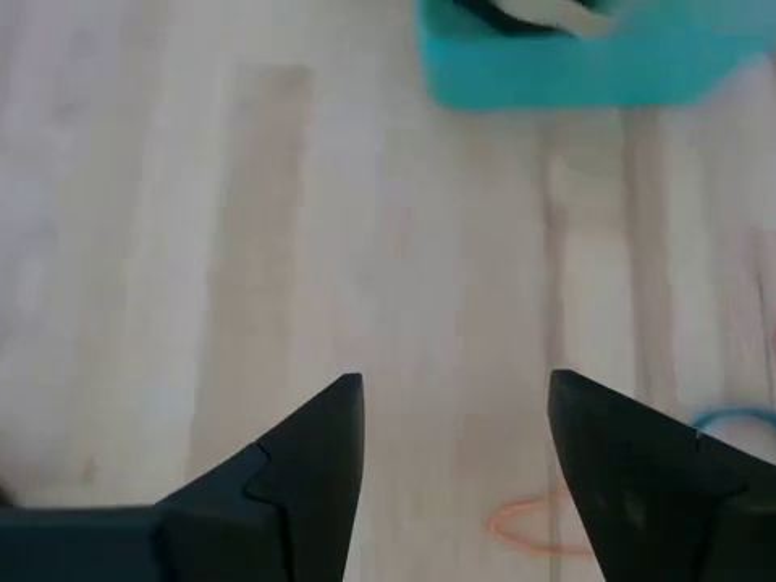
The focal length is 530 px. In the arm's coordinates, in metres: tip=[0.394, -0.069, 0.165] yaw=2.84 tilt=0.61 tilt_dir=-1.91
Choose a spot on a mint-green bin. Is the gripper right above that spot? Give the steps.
Mint-green bin: at (679, 41)
Going straight down, the gripper lands at: (419, 416)
Offset right in the picture ≈ 0.124 m
Offset up in the picture ≈ 0.171 m
Picture right, in the arm's axes = (cos(yaw), sin(yaw)) = (cos(2.84), sin(2.84)) = (-0.955, 0.297)
Picture up, in the arm's axes = (-sin(yaw), cos(yaw)) = (-0.297, -0.955)
Move = offset right · picture right + offset up · picture up = 0.124 · (-0.955, 0.297) + 0.171 · (-0.297, -0.955) = (-0.169, -0.126) m
Goal = tip + move = (0.394, -0.069) + (-0.169, -0.126) = (0.225, -0.195) m
Length of the move = √((-0.169)² + (-0.126)²) = 0.211 m
Lined up (within 0.02 m)? 0.211 ≥ 0.02, so no
